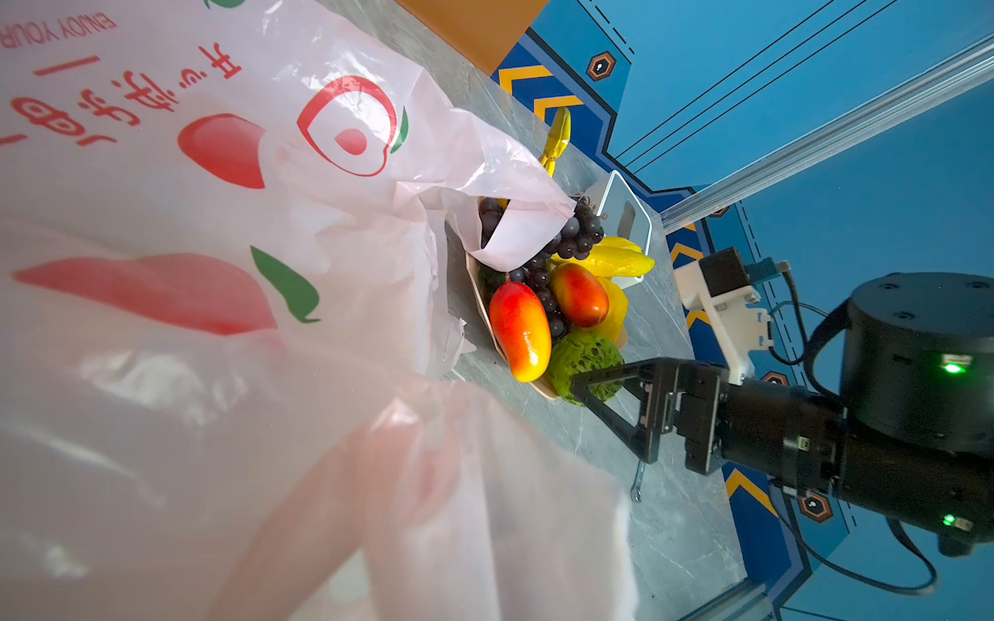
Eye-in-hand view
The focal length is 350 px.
To grasp the mango at pixel (519, 322), what opening width is needed (cm)? Roughly is fine. Answer: The real width of the mango at pixel (519, 322) is roughly 5 cm.
How far does the mango at pixel (519, 322) extend at its longest (cm)? Roughly is fine. Answer: The estimated length of the mango at pixel (519, 322) is 8 cm.
